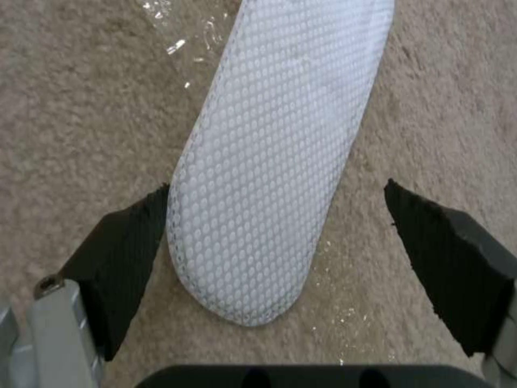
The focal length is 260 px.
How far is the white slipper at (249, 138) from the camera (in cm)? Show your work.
True size ~ 8.5 cm
Opposite edges: (196, 120), (342, 171)
Size in the image = sqrt((342 - 196)**2 + (171 - 120)**2) = 155 px
Depth = focal length * true size / size in the image = 260 * 8.5 / 155 = 14.3 cm
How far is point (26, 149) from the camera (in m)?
0.098
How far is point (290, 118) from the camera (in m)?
0.139
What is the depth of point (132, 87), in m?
0.116
